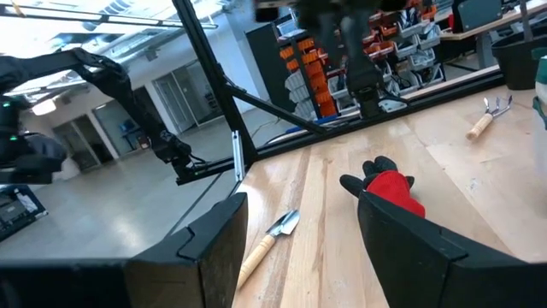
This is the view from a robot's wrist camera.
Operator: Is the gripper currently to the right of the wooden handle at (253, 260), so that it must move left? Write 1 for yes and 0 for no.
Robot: 1
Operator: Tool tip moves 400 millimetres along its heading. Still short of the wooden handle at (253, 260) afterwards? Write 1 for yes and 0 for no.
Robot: 0
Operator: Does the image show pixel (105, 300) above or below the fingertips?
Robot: Below.
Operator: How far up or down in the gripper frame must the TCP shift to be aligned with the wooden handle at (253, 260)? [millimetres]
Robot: Down: 217 millimetres.
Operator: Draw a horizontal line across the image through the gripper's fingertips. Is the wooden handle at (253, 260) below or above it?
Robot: Below.
